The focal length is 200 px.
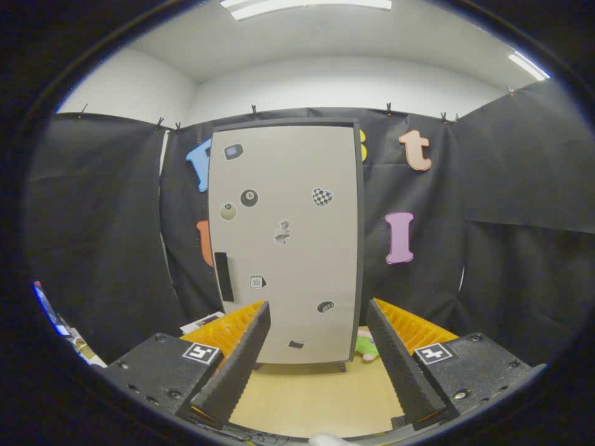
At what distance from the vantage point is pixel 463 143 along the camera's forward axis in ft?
2.467

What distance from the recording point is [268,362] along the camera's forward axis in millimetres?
509

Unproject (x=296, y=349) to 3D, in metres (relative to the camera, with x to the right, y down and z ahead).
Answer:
(-0.014, 0.446, 0.498)

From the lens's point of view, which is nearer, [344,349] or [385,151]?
[344,349]

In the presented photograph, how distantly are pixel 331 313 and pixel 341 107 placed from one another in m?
1.152

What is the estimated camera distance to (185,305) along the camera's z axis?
106.6 centimetres

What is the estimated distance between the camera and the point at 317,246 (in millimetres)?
470

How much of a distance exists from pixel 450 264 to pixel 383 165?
75.7 centimetres

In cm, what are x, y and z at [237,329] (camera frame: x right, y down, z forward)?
(-4.1, 7.7, 10.6)

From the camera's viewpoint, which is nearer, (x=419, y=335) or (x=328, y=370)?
(x=419, y=335)

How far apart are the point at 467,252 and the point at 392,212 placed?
0.554m

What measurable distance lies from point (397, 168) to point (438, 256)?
0.607 metres

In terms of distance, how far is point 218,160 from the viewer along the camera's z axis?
17.97 inches

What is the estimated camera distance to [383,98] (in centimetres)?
92.4

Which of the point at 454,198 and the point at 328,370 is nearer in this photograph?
the point at 328,370

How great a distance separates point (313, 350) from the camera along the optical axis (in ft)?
1.632

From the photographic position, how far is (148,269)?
884mm
